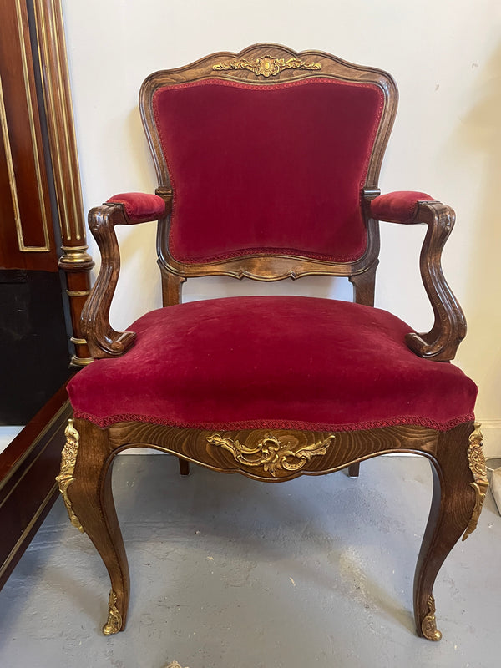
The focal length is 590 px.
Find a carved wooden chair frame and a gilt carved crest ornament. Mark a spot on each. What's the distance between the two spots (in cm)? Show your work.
Carved wooden chair frame: pixel (275, 445), depth ≈ 93.2 cm
Gilt carved crest ornament: pixel (267, 65), depth ≈ 123.5 cm
Offset across the image ≈ 73.3 cm
Depth offset = 123.5 - 93.2 = 30.3 cm
Straight-line distance = √(offset across the image² + depth offset²) = √(73.3² + 30.3²) = 79.3 cm
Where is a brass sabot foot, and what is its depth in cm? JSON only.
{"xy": [113, 616], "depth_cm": 107.6}
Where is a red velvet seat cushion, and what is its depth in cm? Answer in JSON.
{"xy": [272, 370], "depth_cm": 88.9}
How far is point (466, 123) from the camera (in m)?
1.375
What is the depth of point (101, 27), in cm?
132.0
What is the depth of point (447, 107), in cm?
136.4
